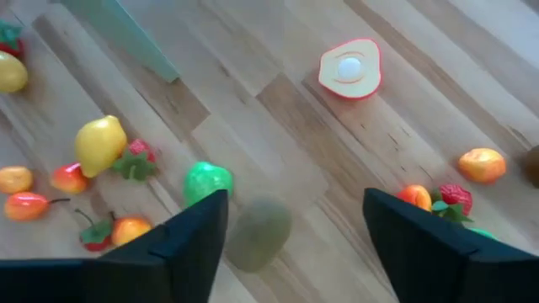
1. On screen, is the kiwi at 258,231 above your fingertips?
No.
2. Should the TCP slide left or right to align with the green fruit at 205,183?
Pretty sure it's left.
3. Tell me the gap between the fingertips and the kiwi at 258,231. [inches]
Distance is 5.1 in.
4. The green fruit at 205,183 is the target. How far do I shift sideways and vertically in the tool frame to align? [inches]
You'd move 3.0 in left and 2.4 in down.
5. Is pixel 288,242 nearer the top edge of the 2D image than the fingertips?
No.
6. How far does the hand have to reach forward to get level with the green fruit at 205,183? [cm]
13.3 cm in the pointing direction.
